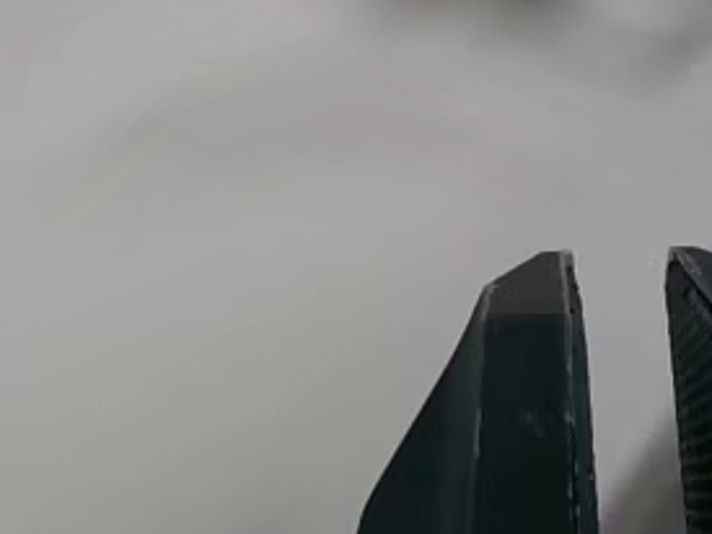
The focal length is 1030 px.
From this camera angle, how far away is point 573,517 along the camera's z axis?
2.44 inches

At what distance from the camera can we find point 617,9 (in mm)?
291

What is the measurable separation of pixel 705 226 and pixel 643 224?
1.4 centimetres

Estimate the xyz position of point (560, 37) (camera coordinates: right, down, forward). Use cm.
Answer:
(5.8, -6.6, 28.5)

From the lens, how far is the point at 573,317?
81mm

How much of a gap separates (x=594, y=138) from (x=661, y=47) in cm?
4.4

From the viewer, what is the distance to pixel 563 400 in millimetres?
70

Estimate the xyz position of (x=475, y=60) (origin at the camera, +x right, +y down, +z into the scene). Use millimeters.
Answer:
(34, -58, 283)

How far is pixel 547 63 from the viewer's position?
0.28 meters

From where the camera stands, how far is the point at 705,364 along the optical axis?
0.08m

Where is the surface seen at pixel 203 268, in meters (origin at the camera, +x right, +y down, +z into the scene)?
(-0.034, 0.000, 0.241)

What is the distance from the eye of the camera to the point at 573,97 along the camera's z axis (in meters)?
0.27

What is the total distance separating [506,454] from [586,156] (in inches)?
7.60

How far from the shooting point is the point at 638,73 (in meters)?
0.27

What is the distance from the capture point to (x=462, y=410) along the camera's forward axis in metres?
0.07
